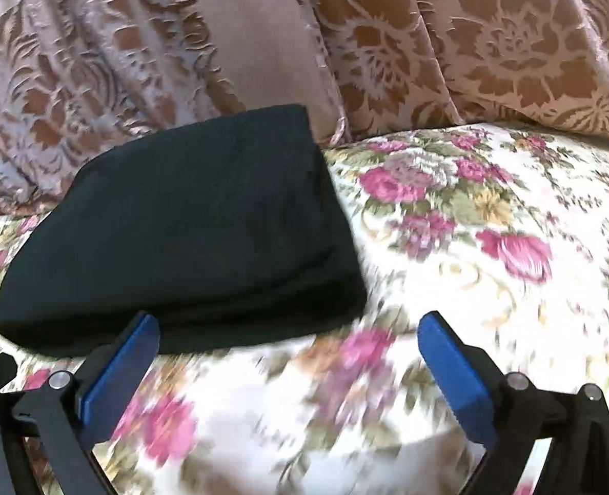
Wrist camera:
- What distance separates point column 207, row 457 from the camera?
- 0.128 m
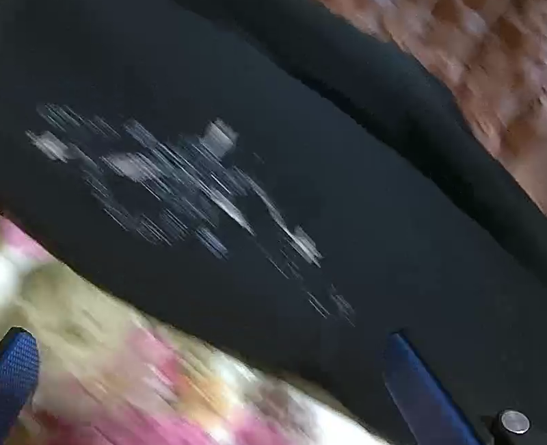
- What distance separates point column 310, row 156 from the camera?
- 0.227 m
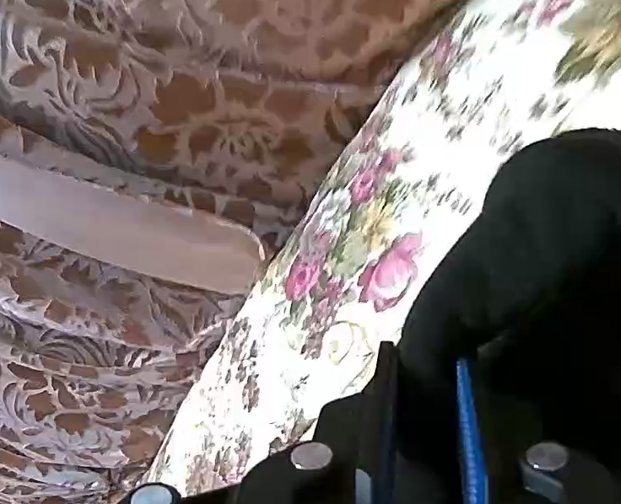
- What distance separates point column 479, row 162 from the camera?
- 0.291 m
